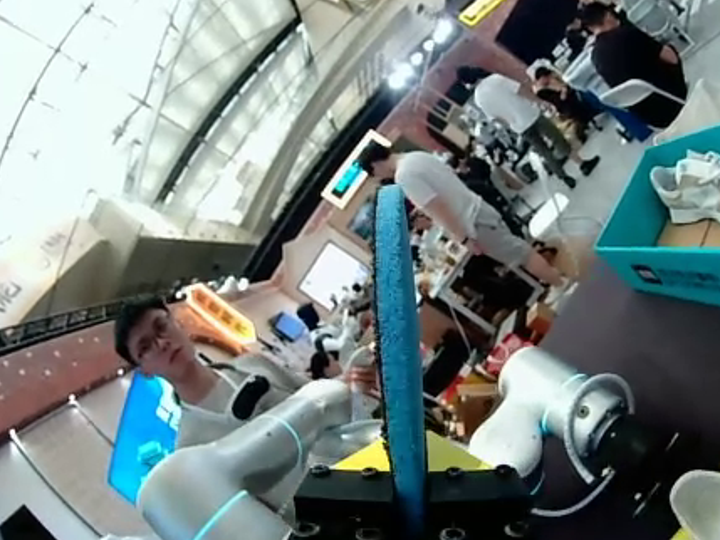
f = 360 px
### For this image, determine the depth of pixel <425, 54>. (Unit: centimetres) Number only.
614.4

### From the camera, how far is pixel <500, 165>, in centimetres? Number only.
484.3

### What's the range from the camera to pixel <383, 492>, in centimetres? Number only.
7.4

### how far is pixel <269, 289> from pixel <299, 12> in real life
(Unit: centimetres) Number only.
577.3

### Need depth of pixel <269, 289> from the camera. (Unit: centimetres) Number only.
761.1

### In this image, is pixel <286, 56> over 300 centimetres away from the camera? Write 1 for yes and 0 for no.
1

